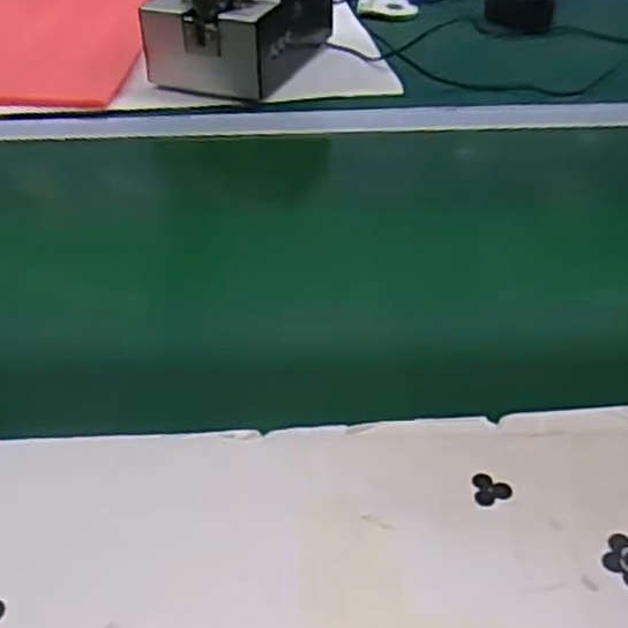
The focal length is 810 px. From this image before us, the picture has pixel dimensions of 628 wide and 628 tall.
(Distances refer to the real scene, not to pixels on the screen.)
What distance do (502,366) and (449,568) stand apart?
4.347 feet

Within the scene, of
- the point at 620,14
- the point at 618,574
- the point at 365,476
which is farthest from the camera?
the point at 620,14

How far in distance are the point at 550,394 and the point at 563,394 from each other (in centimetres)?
2.8

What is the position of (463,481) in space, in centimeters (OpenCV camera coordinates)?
(7.3, 8.2, 40.0)

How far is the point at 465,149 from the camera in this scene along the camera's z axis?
1.451 metres

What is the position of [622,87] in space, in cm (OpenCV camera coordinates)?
(31.1, -22.9, 84.1)

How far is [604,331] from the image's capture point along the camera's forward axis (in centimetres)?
157.3

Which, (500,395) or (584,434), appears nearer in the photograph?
(584,434)

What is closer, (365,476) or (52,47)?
(365,476)

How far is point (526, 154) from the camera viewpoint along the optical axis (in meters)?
1.468

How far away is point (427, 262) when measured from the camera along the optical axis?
154.4cm

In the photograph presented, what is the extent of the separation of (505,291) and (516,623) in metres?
1.290

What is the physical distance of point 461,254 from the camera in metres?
1.563

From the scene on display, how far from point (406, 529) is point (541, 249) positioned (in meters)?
1.248

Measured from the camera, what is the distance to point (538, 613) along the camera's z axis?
1.134 feet

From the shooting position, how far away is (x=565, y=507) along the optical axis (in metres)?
0.392

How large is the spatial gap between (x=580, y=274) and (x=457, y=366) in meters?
0.291

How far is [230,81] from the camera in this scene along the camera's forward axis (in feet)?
2.480

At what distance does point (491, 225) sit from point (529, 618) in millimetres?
1254

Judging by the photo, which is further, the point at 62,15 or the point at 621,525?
the point at 62,15

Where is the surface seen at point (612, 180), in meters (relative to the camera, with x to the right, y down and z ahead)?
(0.519, -0.232, 1.449)

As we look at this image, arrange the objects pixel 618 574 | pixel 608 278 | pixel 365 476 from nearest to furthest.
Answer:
pixel 618 574 → pixel 365 476 → pixel 608 278

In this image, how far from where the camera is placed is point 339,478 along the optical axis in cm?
40.3
